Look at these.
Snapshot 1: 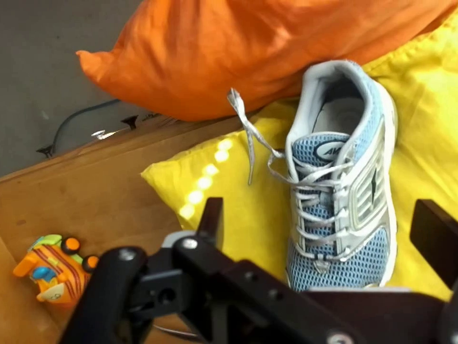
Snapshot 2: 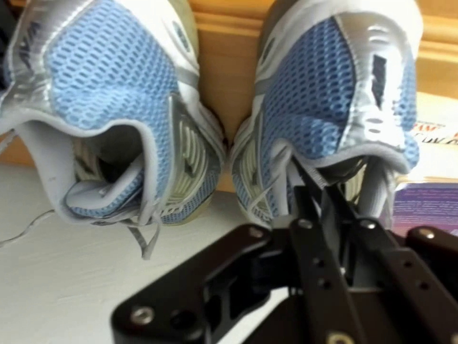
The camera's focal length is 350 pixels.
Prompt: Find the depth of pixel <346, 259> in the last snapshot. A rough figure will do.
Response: 0.13 m

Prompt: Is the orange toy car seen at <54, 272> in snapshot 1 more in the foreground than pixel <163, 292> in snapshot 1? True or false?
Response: false

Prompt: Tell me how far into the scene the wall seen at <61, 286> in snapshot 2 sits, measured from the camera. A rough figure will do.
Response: 0.38 m

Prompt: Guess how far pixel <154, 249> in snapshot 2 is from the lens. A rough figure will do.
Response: 0.40 m

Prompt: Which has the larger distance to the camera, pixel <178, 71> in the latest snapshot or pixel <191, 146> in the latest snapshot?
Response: pixel <191, 146> in the latest snapshot

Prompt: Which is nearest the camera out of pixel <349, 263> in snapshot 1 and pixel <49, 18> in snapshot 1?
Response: pixel <349, 263> in snapshot 1

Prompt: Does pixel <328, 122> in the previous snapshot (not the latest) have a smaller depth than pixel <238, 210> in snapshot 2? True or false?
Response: true

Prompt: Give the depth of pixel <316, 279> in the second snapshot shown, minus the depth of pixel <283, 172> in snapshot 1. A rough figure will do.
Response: -0.26 m

